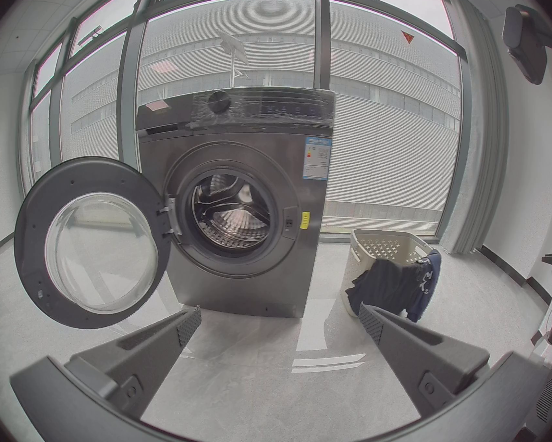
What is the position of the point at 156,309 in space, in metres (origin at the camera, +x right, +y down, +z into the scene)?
(-0.572, 0.423, 0.644)

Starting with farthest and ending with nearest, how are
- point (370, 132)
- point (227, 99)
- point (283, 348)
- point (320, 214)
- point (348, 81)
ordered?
point (370, 132)
point (348, 81)
point (283, 348)
point (320, 214)
point (227, 99)

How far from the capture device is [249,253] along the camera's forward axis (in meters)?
0.569

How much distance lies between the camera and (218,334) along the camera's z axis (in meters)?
0.590

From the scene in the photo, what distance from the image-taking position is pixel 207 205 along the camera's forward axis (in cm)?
79.1

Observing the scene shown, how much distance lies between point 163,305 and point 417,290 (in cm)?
115.1

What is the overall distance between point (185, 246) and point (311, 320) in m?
0.614

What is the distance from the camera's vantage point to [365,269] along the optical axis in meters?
0.577

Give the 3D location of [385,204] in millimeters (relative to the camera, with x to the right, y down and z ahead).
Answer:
(928, -144, 1281)

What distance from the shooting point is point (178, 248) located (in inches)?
22.01

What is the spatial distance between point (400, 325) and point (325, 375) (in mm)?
631

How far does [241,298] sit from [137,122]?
28.43 inches

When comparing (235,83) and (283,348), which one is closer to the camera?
(283,348)

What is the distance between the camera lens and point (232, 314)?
2.252 feet

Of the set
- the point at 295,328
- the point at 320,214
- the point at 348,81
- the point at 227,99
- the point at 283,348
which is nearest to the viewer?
the point at 227,99

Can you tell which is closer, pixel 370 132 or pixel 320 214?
pixel 320 214

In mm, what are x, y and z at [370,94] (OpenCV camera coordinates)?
(672, -903, 933)

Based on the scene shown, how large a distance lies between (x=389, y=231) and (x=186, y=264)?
3.062ft

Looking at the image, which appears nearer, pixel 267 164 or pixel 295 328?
pixel 267 164

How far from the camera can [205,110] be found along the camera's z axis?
372mm

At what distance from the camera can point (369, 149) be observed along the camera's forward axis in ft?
3.624

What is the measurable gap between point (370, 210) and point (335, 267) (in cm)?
61.9

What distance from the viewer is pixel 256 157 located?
0.428 m
